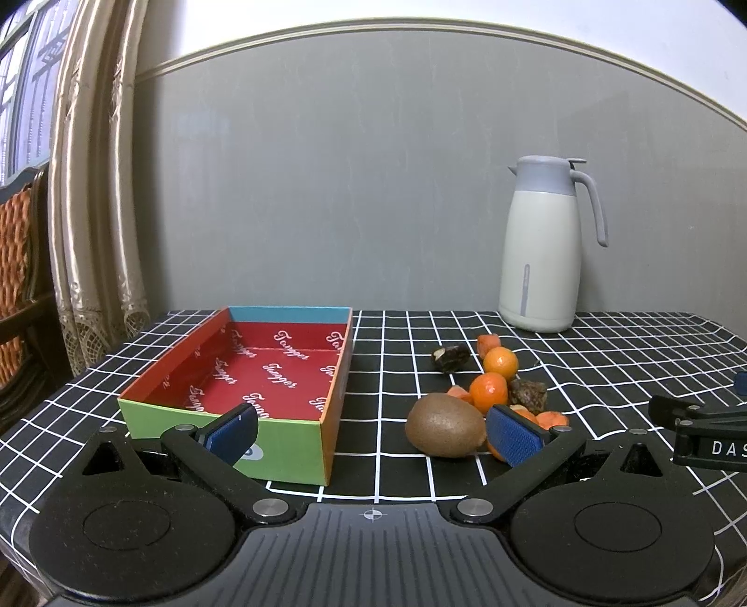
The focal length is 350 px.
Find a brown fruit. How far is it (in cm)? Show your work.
Position in the image: (442, 427)
Edges: (437, 456), (456, 397)
Span in pixels = sqrt((456 - 437)^2 + (456 - 397)^2) = 62 px
Physical span: about 4.5 cm
Depth = focal length * physical span / span in pixels = 350 * 4.5 / 62 = 25.4 cm
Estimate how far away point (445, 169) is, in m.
0.542
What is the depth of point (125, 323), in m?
0.590
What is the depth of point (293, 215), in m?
0.588
